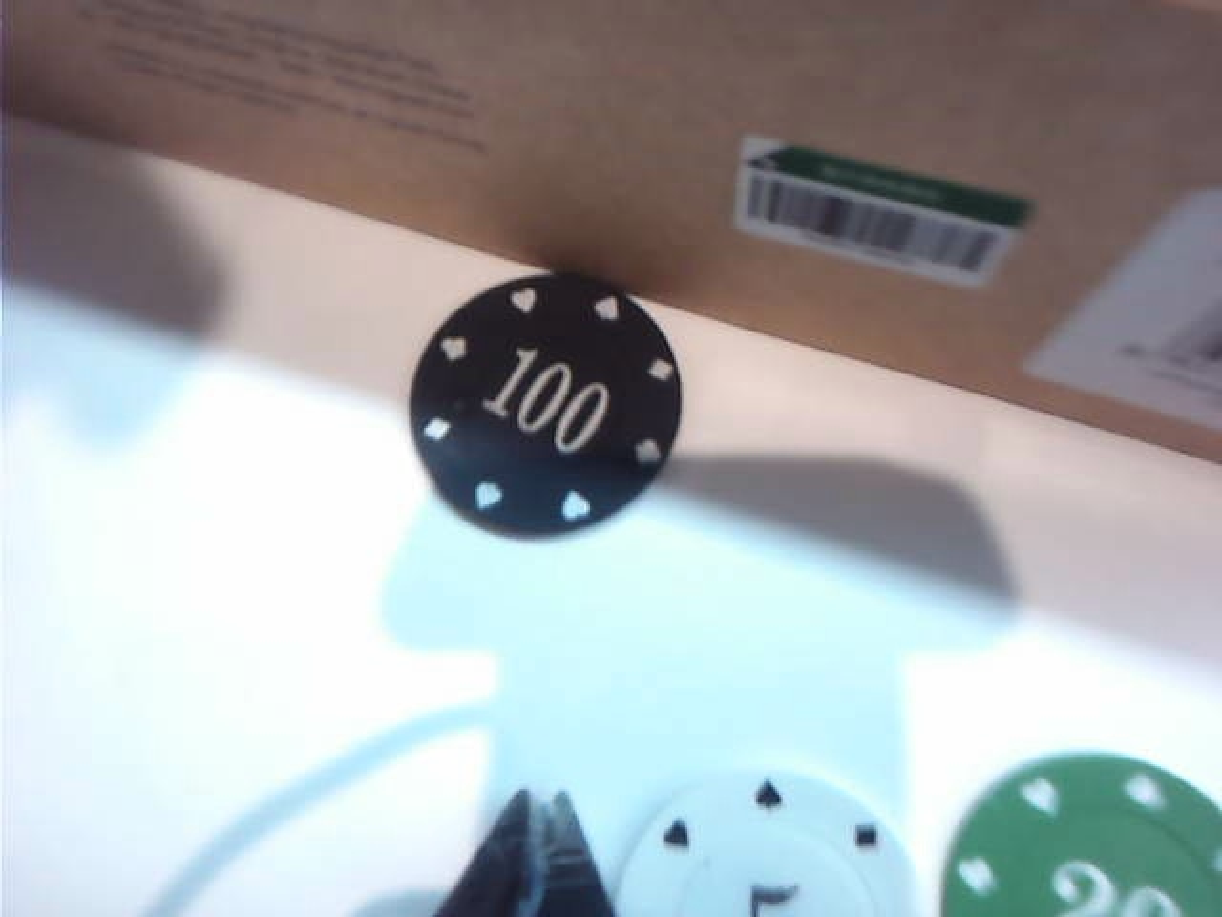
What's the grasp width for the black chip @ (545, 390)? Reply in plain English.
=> Maybe 1.5 inches.
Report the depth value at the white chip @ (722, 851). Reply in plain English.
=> Approximately 4.3 inches.
